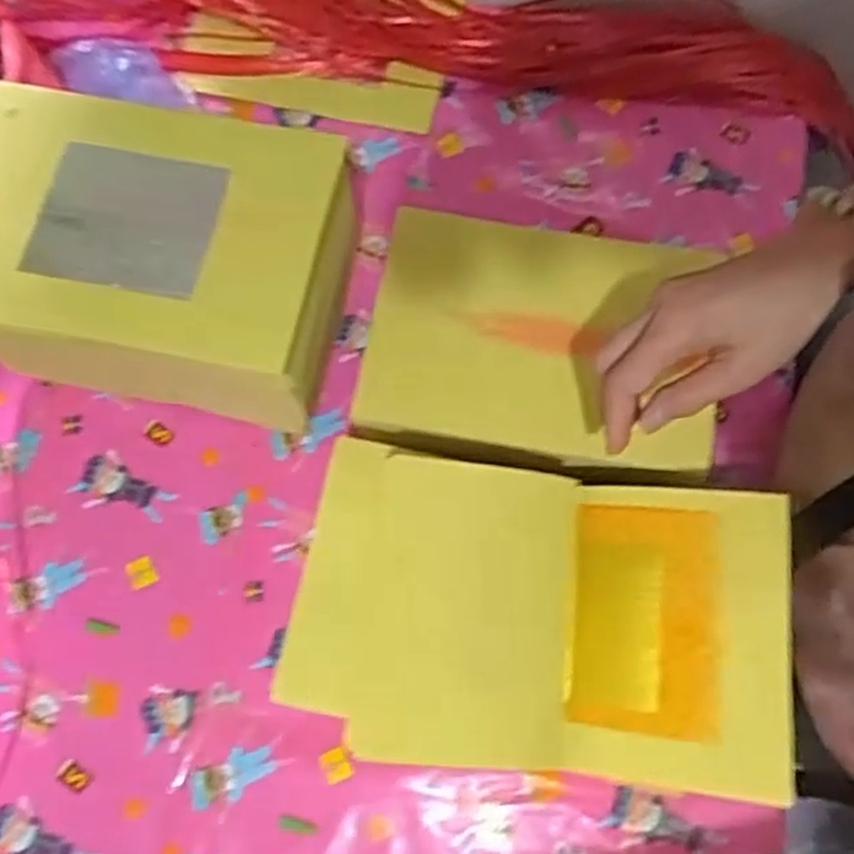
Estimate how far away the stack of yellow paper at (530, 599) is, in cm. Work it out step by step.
Edge pixels: (296, 589), (789, 655)
Real span ≈ 27.5 cm
Span in pixels = √((789 − 296)² + (655 − 589)²) = 497 px
Focal length ≈ 810 px
Distance from the camera = focal length × real span ÷ span in pixels = 810 × 27.5 ÷ 497 = 44.8 cm
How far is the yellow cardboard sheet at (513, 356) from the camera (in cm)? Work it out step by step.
Edge pixels: (362, 358), (715, 409)
Real span ≈ 23.9 cm
Span in pixels = √((715 − 362)² + (409 − 358)²) = 357 px
Distance from the camera = focal length × real span ÷ span in pixels = 810 × 23.9 ÷ 357 = 54.2 cm
